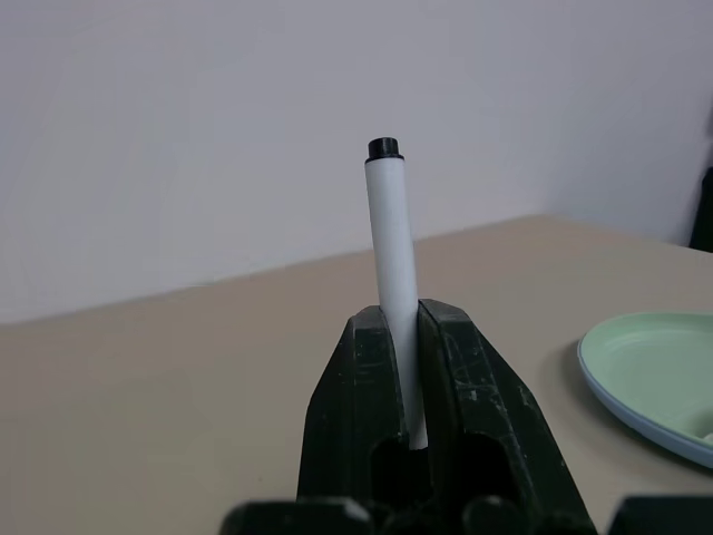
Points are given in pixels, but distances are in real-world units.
Operator: Next, the distance between the point at 626,143 and the point at 634,453.
Robot: 78.7 centimeters
Operator: Is the point at 667,79 less than 200 centimeters away from where the picture was taken?
Robot: yes
Operator: Is the point at 276,493 or is the point at 401,370 the farther one from the camera?
Robot: the point at 276,493
Operator: Camera distance of the point at 626,143?
Robot: 86.7 centimeters
Operator: The point at 304,473 and the point at 634,453: which of them is farther from the lens?
Robot: the point at 634,453
Operator: If I'm looking through this camera, how far away is the point at 597,332?
Robot: 36.7 centimeters
Operator: Tell me the distance between the point at 667,79 and the point at 276,493.
Robot: 102.6 centimeters
Operator: How far do you reckon the point at 597,332 is from the point at 401,370?
Robot: 34.0 centimeters
